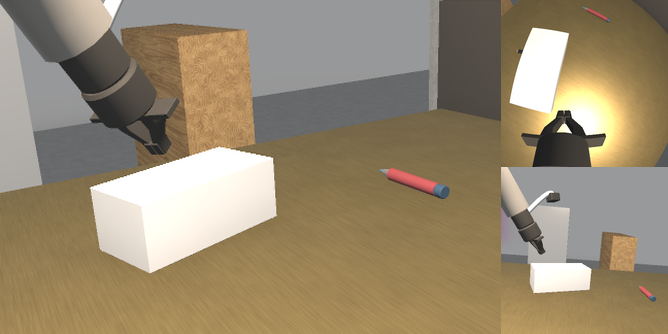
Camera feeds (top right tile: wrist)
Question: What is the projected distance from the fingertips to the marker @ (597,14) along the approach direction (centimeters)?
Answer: 29.5

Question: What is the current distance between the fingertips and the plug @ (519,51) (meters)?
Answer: 0.250

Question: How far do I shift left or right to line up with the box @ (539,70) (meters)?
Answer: left: 0.057

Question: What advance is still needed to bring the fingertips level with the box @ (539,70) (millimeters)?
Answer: 90

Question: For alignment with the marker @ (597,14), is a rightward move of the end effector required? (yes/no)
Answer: Yes.

